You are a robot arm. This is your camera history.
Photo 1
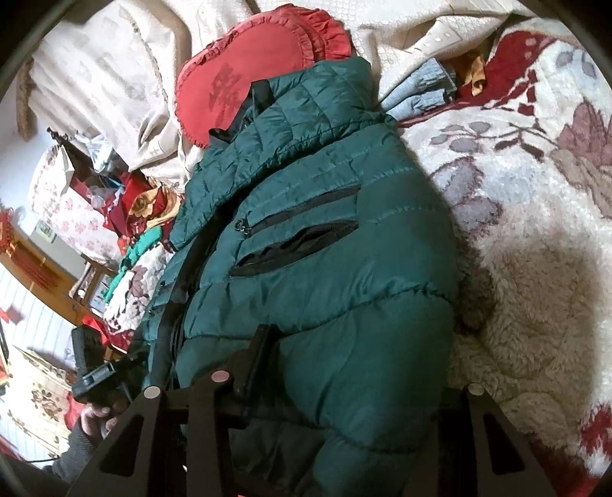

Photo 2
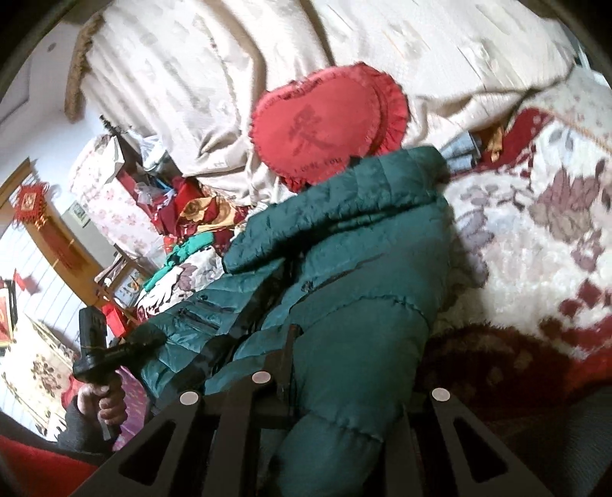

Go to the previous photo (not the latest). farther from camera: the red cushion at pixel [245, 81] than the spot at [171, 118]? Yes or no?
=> no
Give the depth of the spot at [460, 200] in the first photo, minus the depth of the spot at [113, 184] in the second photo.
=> -110.1 cm
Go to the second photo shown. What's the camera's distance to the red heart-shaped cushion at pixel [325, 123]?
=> 48.6 cm
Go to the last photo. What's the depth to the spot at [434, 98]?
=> 35.3 cm
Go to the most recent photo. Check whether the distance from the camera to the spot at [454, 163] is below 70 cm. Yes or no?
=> yes
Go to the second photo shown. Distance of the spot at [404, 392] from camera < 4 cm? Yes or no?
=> no
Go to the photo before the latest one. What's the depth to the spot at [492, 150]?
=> 12.1 cm
